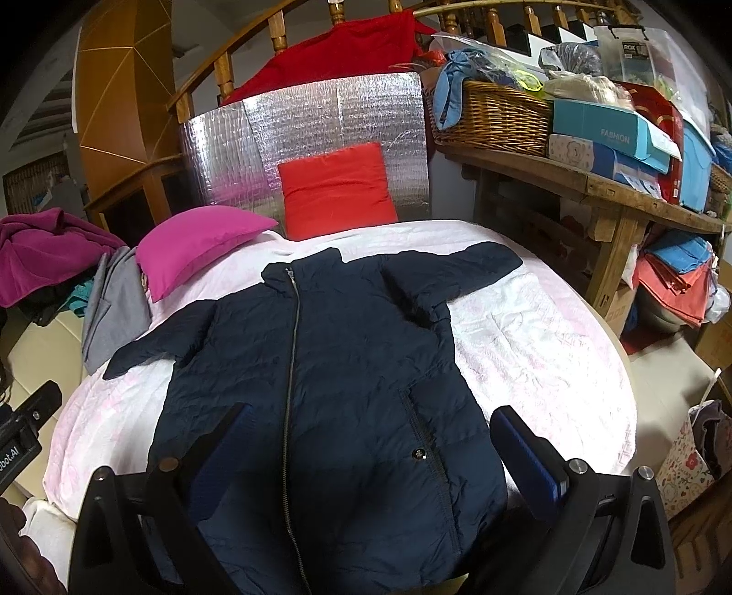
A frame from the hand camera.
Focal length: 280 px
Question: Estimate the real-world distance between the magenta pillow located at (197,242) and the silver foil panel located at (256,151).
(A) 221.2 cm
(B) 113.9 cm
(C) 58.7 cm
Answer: (C) 58.7 cm

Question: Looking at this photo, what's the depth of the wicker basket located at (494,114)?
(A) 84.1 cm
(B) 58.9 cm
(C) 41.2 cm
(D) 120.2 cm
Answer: (B) 58.9 cm

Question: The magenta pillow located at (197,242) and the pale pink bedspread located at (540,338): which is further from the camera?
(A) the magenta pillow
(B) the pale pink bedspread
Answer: (A) the magenta pillow

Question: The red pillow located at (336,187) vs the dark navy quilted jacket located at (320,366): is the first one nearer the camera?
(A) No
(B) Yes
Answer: (A) No

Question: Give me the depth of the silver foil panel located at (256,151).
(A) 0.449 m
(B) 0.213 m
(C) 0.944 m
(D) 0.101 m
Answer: (C) 0.944 m

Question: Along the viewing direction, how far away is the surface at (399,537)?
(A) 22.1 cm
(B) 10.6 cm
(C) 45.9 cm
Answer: (A) 22.1 cm

